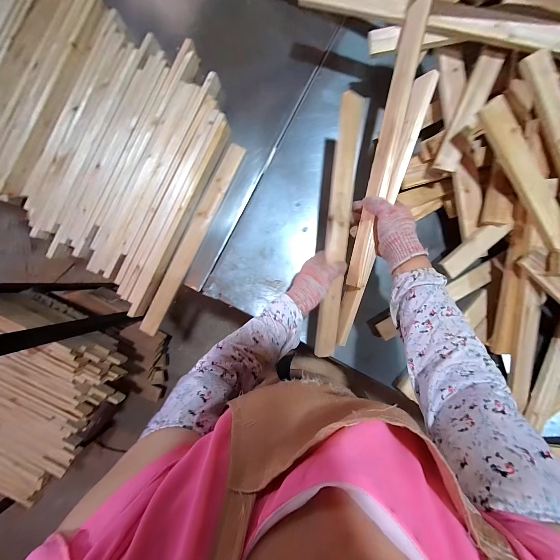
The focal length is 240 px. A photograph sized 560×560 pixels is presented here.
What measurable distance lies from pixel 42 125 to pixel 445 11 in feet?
2.893

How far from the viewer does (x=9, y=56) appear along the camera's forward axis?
0.524m

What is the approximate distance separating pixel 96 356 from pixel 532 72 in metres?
1.253

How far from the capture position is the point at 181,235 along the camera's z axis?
58.3cm

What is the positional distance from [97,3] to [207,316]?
110.4cm

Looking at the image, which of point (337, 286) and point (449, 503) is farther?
point (337, 286)

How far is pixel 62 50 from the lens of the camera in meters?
0.537

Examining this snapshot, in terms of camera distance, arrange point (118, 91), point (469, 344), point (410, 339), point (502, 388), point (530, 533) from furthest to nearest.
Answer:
point (118, 91) > point (410, 339) > point (469, 344) > point (502, 388) > point (530, 533)

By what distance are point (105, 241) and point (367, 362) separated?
0.688 metres

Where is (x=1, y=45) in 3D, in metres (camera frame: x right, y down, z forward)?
(-0.599, -0.503, 0.522)

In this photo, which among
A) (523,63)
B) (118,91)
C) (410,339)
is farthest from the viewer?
(118,91)

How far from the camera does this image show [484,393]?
272 mm

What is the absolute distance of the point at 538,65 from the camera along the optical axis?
0.396 m

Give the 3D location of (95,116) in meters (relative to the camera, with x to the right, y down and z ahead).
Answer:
(-0.442, -0.391, 0.581)

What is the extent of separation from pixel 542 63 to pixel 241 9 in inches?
24.60

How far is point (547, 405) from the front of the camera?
51.1cm

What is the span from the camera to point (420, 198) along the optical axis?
0.550m

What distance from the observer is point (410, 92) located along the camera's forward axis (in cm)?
40.8

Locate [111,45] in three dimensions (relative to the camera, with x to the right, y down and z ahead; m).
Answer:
(-0.379, -0.528, 0.547)

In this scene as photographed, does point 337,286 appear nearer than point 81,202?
Yes

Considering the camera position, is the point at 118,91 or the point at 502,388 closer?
the point at 502,388

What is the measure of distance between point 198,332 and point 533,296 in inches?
49.81

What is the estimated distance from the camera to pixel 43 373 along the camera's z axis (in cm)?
86.5
